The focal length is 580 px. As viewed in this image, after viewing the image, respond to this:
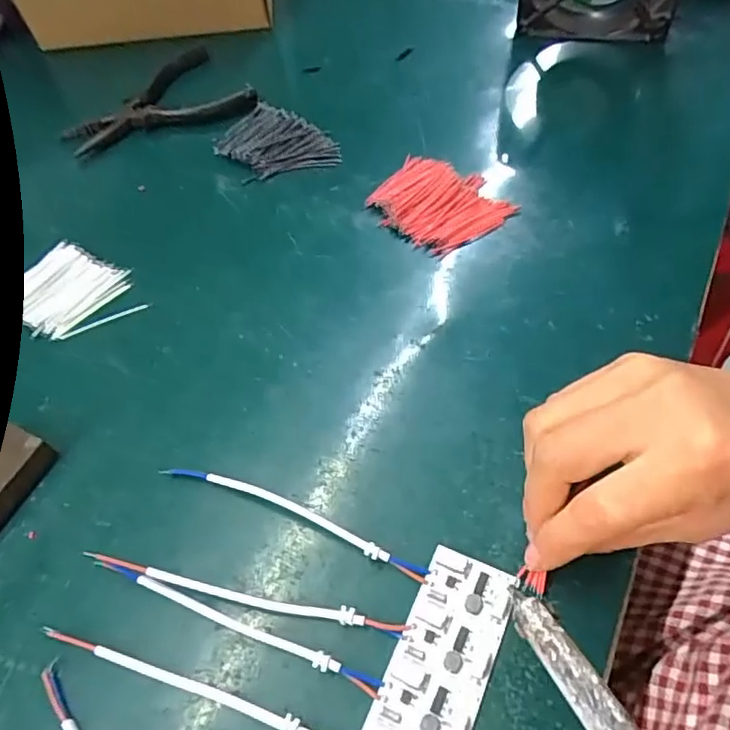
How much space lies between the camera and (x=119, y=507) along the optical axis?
28.5 centimetres

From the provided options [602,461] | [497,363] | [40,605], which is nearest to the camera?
[602,461]

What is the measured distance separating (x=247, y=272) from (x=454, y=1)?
350 millimetres

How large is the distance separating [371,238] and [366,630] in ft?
0.775

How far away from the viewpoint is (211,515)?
27.8 centimetres

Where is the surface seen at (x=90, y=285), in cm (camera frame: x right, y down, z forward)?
(-17.2, -5.0, 36.2)

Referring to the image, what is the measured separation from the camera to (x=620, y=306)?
330mm

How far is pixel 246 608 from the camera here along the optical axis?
25.0 centimetres

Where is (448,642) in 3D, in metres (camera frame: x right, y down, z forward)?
(0.035, 0.115, 0.240)

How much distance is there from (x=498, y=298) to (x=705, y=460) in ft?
0.556

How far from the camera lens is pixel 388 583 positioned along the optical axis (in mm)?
254

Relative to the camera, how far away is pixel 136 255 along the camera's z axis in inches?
14.89

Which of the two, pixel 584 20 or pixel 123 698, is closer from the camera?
pixel 123 698

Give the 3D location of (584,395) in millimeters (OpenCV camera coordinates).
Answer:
(90, 12, 237)

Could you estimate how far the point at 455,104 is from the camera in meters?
0.456

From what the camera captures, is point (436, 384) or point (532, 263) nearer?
point (436, 384)

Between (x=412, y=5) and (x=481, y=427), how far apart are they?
1.379ft

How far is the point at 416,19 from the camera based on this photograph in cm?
50.7

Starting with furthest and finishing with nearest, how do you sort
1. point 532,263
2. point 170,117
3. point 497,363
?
point 170,117 > point 532,263 > point 497,363

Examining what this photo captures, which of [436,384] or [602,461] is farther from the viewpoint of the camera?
[436,384]

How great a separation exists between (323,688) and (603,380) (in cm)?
16.8

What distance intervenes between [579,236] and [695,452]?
207 mm

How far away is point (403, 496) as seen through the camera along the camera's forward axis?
27.9cm
